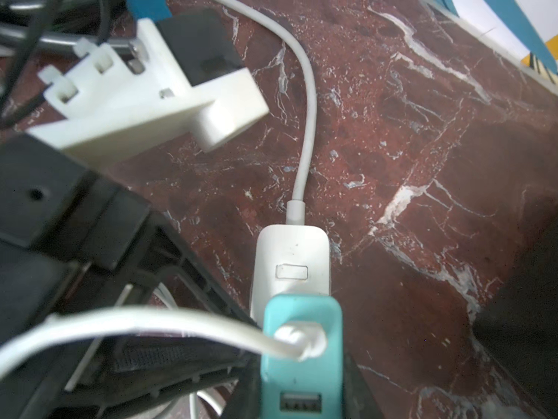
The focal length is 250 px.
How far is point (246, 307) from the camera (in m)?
0.152
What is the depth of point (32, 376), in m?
0.060
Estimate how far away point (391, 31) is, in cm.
22.1
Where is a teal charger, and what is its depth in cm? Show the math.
Location: (301, 393)
Edge pixels: (260, 368), (342, 371)
Size in pixels = √((342 - 260)² + (371 - 368)²) = 82 px
Actual size ≈ 2.5 cm
Depth = focal length × actual size / size in pixels = 250 × 2.5 / 82 = 7.6 cm
